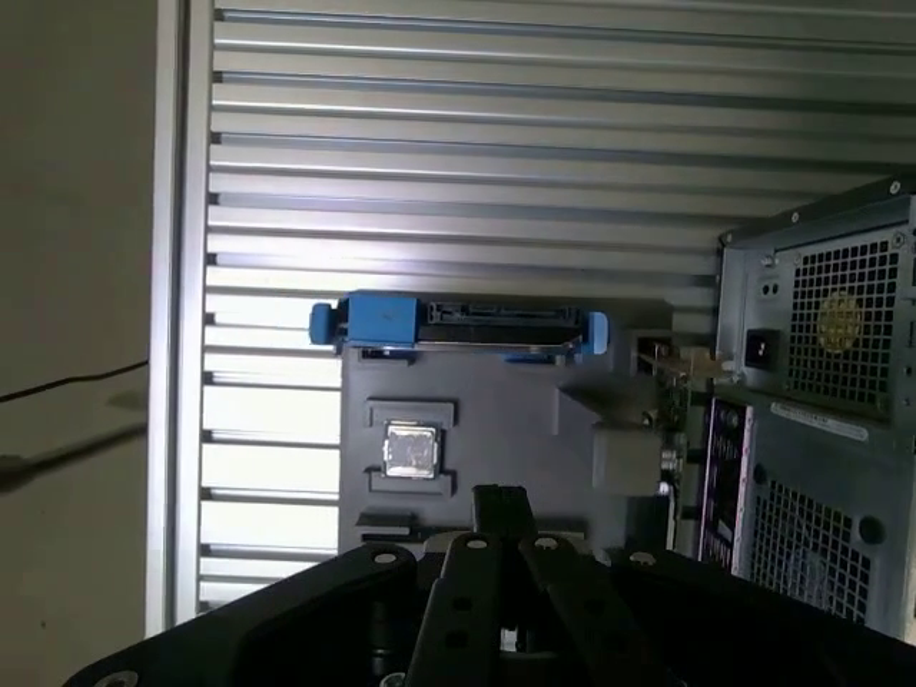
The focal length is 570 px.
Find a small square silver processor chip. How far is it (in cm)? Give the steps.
Location: (411, 444)
Edges: (383, 448), (438, 453)
Size in pixels = √((438 - 383)² + (453 - 448)²) = 55 px
Real size ≈ 3.5 cm
Depth = focal length × real size / size in pixels = 570 × 3.5 / 55 = 36.3 cm
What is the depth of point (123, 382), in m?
1.193
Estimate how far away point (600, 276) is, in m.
0.375
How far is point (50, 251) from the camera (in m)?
1.188
